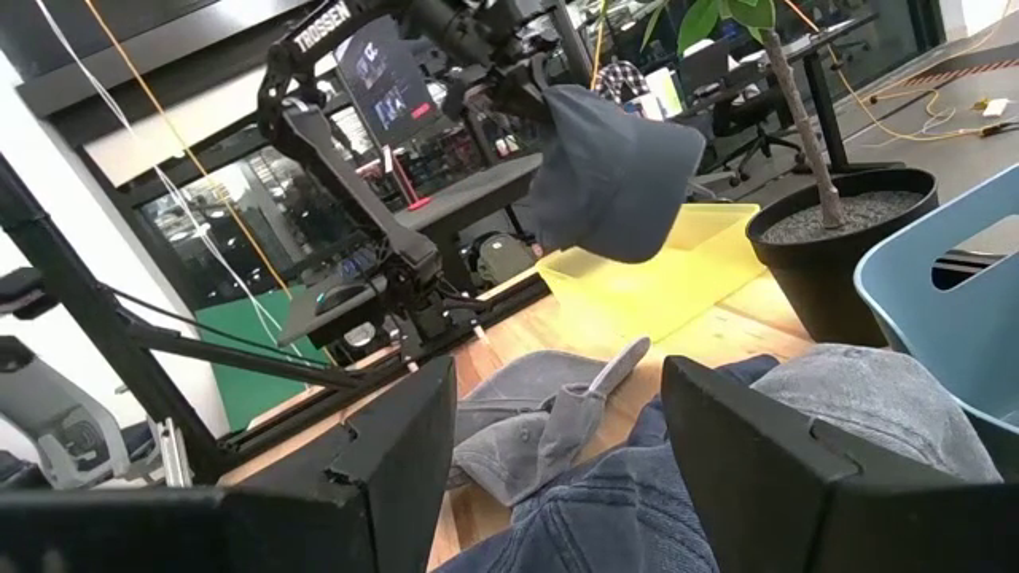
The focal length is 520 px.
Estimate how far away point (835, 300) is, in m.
0.35
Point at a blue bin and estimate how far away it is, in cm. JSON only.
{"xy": [952, 325], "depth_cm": 26.2}
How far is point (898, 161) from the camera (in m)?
2.87
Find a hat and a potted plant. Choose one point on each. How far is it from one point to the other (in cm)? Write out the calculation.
Hat: at (621, 161), depth ≈ 53.0 cm
Potted plant: at (790, 228), depth ≈ 40.4 cm
Offset across the image ≈ 13.6 cm
Depth offset = 53.0 - 40.4 = 12.6 cm
Distance = √(offset across the image² + depth offset²) = √(13.6² + 12.6²) = 18.5 cm
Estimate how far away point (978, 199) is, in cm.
25.6
